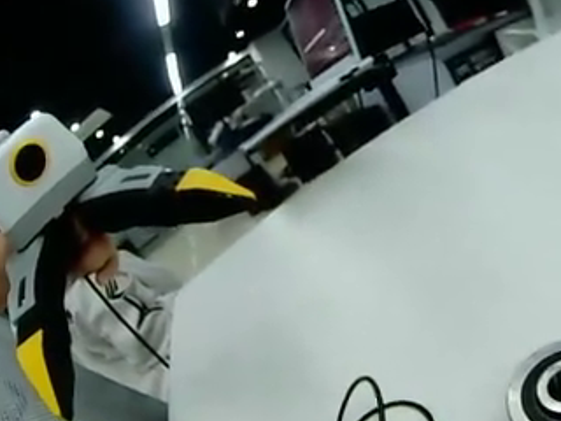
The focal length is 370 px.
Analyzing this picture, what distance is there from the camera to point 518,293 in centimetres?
14.4

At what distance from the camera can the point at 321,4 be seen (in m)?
0.61

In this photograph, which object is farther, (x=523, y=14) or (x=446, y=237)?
(x=523, y=14)

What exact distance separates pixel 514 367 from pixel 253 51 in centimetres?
498.9

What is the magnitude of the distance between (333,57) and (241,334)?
55.6cm

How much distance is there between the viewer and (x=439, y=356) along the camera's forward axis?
5.74 inches

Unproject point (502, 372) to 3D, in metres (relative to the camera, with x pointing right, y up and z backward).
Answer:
(0.085, -0.064, -0.116)

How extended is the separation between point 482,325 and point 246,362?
16.6 centimetres

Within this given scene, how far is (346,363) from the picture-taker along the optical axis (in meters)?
0.18

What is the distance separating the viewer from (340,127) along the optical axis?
9.384 feet

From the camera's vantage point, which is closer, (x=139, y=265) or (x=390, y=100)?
(x=390, y=100)

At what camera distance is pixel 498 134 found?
31.4 cm

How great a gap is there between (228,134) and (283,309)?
341.7cm

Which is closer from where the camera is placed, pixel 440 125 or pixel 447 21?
pixel 440 125

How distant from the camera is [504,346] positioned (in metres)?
0.13

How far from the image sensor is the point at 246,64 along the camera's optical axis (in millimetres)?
4582

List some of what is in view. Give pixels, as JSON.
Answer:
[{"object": "rings", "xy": [381, 414]}]

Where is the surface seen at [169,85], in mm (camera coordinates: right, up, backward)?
(-1541, 1646, -4595)
